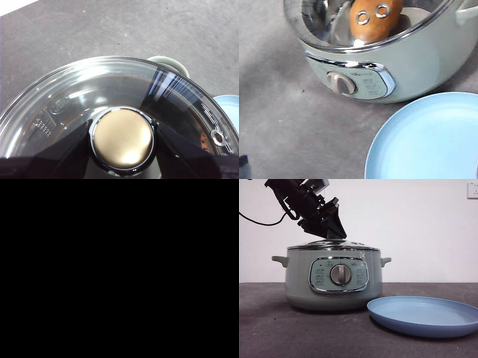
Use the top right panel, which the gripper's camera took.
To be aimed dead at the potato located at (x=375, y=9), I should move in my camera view up.
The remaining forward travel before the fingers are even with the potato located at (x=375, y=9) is 12.5 inches.
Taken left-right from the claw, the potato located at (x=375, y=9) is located 0.6 inches right.
